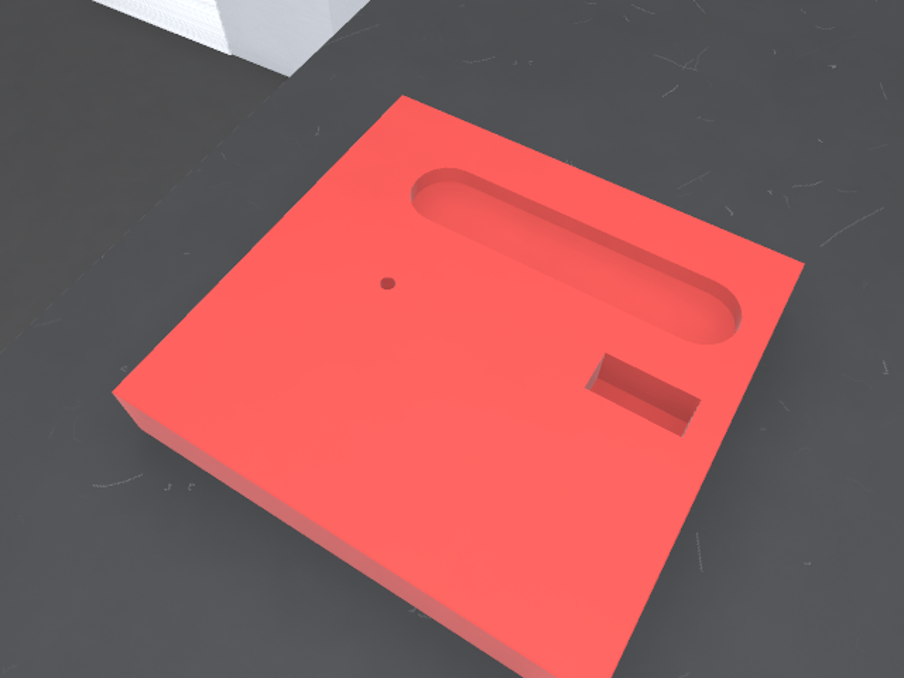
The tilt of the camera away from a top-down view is 33 deg.
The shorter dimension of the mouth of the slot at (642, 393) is 19 mm.
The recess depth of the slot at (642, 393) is 21 mm.
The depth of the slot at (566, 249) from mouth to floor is 9 mm.
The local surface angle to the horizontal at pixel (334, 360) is 0 deg.
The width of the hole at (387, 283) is 7 mm.
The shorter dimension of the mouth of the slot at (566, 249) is 36 mm.
